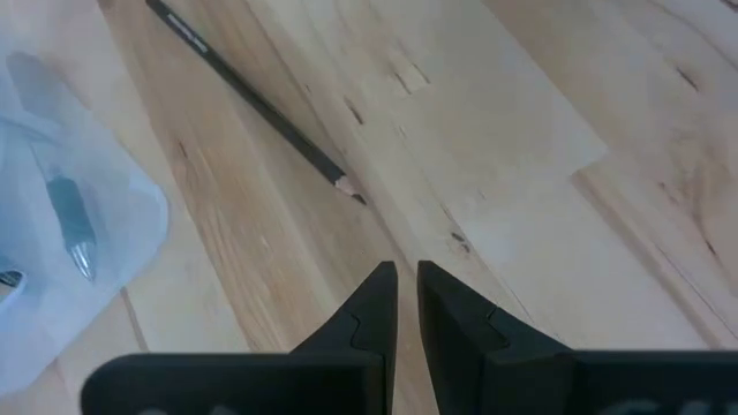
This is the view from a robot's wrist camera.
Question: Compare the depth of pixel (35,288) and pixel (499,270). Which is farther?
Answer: Pixel (35,288) is further away.

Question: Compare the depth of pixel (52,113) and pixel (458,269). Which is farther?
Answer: Pixel (52,113) is further away.

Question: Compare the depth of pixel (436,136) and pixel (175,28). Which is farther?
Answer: Pixel (175,28) is further away.

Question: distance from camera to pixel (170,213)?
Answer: Approximately 7.2 inches.

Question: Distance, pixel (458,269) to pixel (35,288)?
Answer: Roughly 8.1 inches in a straight line.

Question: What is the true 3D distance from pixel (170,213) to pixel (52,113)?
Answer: Just about 4.0 inches.

